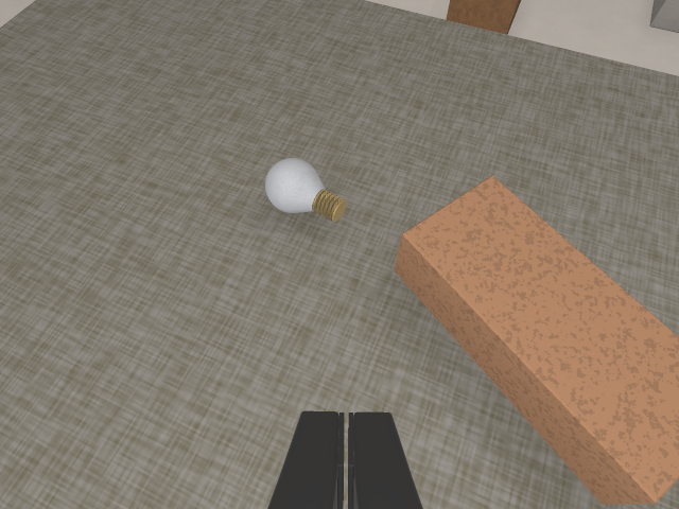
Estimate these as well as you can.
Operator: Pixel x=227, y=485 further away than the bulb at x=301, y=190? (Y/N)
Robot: N
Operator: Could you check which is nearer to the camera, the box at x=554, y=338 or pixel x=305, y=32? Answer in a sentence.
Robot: Between the box at x=554, y=338 and pixel x=305, y=32, the one that comes first in depth is the box at x=554, y=338.
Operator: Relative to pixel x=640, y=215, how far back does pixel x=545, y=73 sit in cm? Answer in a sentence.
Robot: Behind pixel x=640, y=215, at a greater camera distance, sits pixel x=545, y=73, by 6.1 centimeters.
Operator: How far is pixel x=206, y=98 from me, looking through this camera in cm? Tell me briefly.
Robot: In camera coordinates, pixel x=206, y=98 has a depth of 31.2 centimeters.
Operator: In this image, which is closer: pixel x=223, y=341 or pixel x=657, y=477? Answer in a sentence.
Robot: Weighing pixel x=223, y=341 against pixel x=657, y=477 for camera distance, the nearer is pixel x=657, y=477.
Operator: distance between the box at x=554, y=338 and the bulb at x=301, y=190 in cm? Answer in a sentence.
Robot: As the crow flies, the box at x=554, y=338 to the bulb at x=301, y=190 is 14.0 centimeters.
